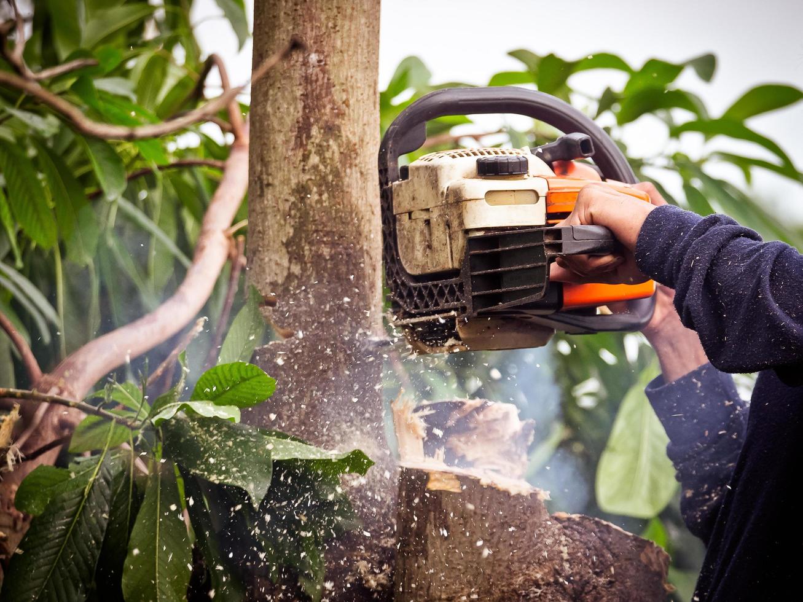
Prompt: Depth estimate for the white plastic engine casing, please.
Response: 38.8 inches

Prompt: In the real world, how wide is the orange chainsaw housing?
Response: 4.1 inches

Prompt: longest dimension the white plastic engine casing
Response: 6.6 inches

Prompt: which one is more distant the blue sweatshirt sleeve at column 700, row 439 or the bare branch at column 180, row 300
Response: The bare branch

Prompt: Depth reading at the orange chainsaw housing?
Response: 39.9 inches

